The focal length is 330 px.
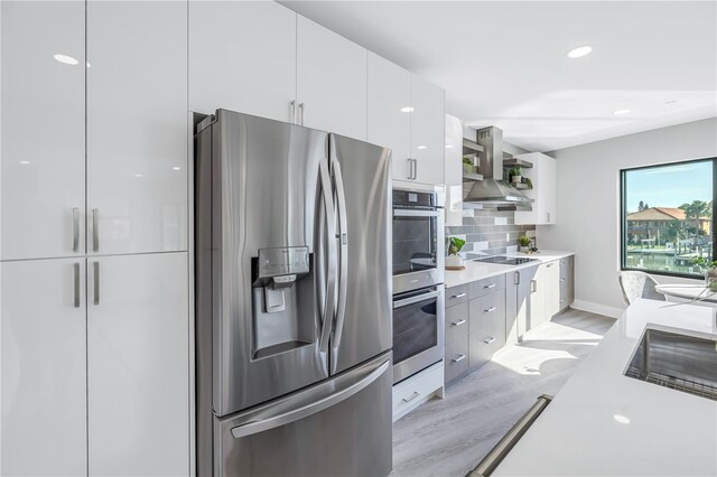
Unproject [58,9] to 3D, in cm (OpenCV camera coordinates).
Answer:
(-93, -71, 104)

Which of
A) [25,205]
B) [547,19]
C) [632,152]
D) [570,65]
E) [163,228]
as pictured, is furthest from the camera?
[632,152]

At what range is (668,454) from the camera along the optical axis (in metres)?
0.69

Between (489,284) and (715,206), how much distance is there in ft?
9.92

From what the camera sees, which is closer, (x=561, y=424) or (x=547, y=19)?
(x=561, y=424)

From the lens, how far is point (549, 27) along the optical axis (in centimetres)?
201

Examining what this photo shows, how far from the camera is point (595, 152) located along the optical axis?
15.5ft

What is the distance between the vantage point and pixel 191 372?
51.9 inches

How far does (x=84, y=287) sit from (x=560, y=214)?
226 inches

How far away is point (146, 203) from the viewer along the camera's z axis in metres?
1.21

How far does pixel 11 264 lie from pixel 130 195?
37 cm

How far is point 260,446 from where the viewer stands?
4.14 feet

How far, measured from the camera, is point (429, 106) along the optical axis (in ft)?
7.92

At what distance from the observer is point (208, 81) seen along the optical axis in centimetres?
136

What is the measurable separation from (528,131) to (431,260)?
2927 mm

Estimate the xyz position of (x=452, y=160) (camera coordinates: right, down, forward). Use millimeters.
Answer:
(859, -715, 3074)

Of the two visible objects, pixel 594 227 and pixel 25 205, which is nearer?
pixel 25 205

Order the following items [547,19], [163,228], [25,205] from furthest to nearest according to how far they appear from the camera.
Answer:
1. [547,19]
2. [163,228]
3. [25,205]

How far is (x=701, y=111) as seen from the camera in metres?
3.49

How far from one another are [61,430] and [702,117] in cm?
577

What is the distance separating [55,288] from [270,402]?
81 cm

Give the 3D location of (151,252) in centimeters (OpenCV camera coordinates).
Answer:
(-76, 5, 122)

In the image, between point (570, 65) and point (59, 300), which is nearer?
point (59, 300)
